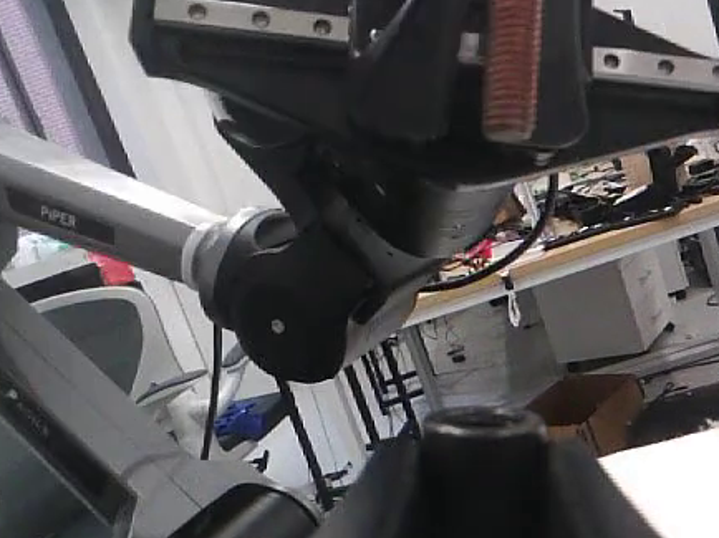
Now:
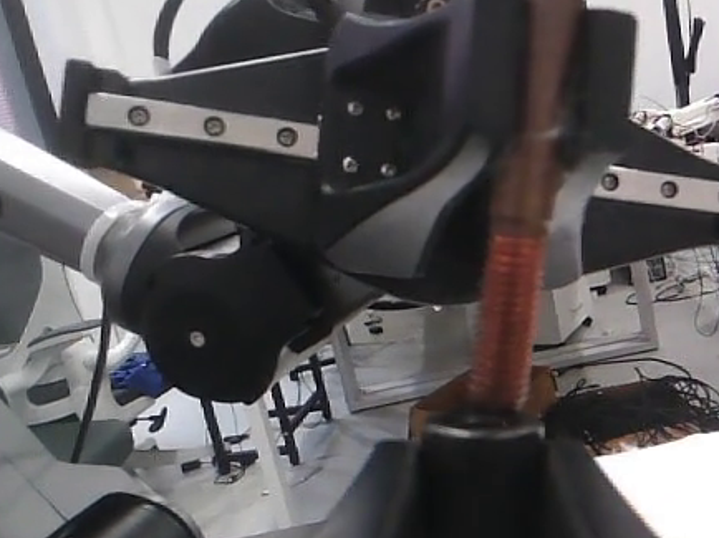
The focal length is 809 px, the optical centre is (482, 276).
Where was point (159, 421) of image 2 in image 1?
[263, 463]
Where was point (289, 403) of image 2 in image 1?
[382, 435]
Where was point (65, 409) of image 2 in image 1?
hidden
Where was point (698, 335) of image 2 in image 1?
out of view
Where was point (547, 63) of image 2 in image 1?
moved
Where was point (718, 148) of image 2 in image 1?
out of view
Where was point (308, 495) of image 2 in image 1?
hidden
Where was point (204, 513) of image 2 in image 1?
out of view
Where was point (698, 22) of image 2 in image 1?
out of view
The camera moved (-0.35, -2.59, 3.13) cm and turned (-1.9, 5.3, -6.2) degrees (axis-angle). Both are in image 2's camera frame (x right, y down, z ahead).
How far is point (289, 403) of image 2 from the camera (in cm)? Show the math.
Same point in image 1: (382, 435)
Lens distortion: small
Without the rotation = (382, 435) rotated by (1.9, -5.3, 6.2) degrees = (290, 394)
Disparity in y = 394 - 403 = -9 px, too small to triangulate
Estimated depth ~ 293.2 cm
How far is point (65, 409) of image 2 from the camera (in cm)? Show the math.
Same point in image 1: hidden, so can't triangulate
Estimated depth ~ 228.6 cm
